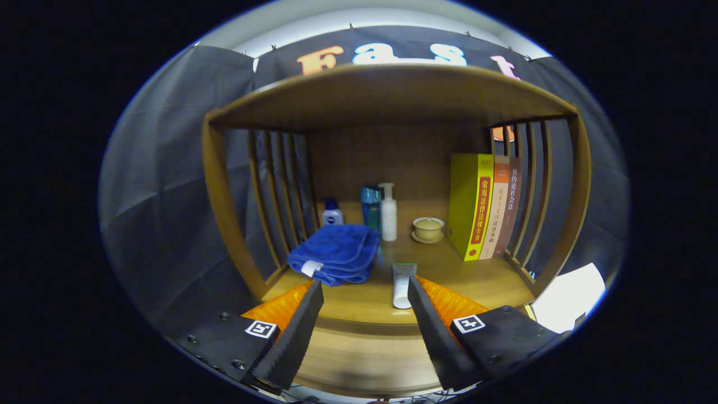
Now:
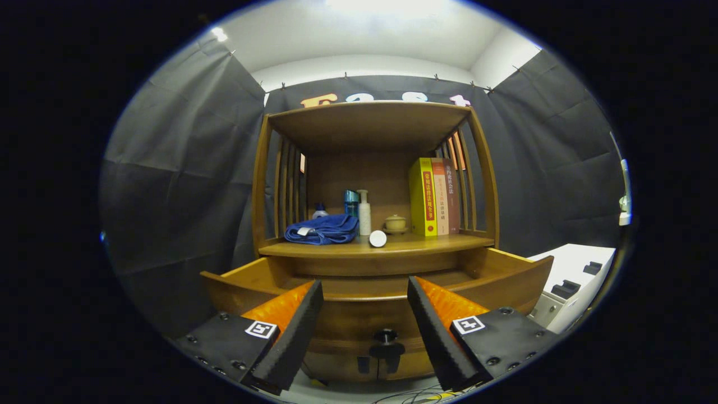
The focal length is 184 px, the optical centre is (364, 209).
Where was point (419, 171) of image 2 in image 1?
[474, 175]
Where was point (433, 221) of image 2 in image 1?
[478, 245]
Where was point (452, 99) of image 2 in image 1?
[493, 58]
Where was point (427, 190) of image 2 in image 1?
[481, 205]
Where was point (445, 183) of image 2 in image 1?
[506, 196]
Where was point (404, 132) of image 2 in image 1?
[455, 106]
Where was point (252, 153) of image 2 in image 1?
hidden
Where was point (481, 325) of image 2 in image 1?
on the gripper
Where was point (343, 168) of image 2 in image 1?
[358, 149]
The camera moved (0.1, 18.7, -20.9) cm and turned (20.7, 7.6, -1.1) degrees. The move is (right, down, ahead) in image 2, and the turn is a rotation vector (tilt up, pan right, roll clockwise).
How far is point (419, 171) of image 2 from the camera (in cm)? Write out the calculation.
In image 1: (474, 175)
Lens distortion: too large to triangulate
Estimated depth: about 57.5 cm
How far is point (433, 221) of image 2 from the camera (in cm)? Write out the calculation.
In image 1: (478, 245)
Lens distortion: too large to triangulate
Estimated depth: about 54.5 cm
